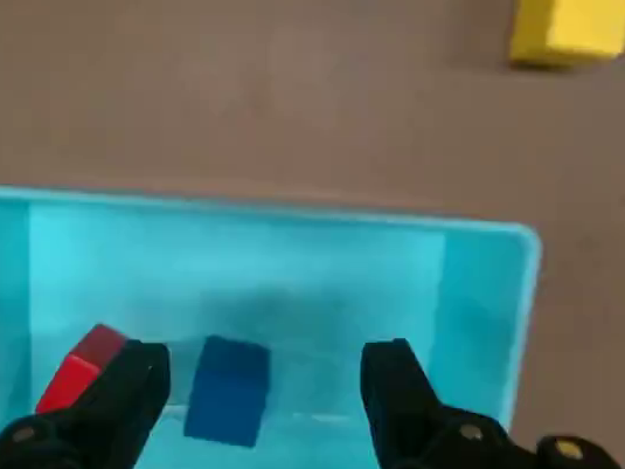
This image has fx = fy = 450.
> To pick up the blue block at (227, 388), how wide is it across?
4.7 centimetres
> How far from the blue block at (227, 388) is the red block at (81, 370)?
9.1 centimetres
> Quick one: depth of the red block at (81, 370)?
27.7 centimetres
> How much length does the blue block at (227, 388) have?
6.9 centimetres
